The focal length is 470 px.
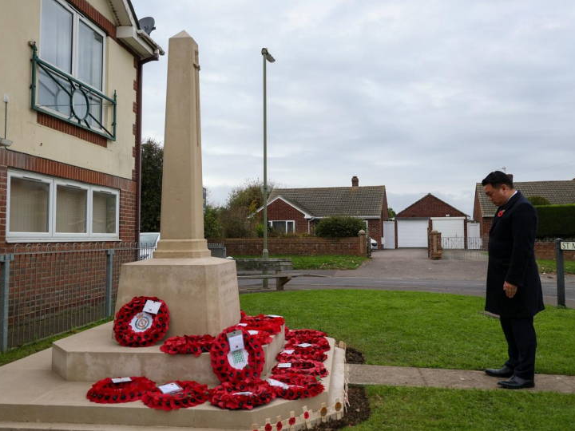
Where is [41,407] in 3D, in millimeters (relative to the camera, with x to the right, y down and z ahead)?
(-1830, 1427, 3546)

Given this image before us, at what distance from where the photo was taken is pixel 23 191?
7.40 meters

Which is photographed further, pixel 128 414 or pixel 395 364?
pixel 395 364

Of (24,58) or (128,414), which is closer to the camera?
(128,414)

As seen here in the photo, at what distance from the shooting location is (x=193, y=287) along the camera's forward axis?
449 cm

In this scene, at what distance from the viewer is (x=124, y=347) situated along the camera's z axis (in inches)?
168

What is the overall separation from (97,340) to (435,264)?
18772mm

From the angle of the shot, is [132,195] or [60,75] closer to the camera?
[60,75]

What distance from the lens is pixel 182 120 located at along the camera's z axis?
16.4ft

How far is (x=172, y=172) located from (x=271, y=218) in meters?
32.2

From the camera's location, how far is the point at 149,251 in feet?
37.8

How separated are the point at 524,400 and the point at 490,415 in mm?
527

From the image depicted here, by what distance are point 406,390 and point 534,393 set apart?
1117mm

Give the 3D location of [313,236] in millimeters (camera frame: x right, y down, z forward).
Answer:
(1440, 1171, 26070)

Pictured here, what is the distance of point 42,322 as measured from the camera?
7096mm

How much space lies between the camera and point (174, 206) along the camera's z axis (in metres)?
4.95

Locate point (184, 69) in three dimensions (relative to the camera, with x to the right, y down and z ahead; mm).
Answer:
(-1085, -1542, 5019)

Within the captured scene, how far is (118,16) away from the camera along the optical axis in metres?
9.77

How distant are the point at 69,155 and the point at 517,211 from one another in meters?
7.12

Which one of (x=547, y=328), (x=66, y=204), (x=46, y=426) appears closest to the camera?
(x=46, y=426)

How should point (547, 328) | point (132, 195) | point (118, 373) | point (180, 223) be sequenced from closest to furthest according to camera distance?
point (118, 373) < point (180, 223) < point (547, 328) < point (132, 195)

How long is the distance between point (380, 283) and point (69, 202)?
9.60m

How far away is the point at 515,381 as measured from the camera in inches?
170
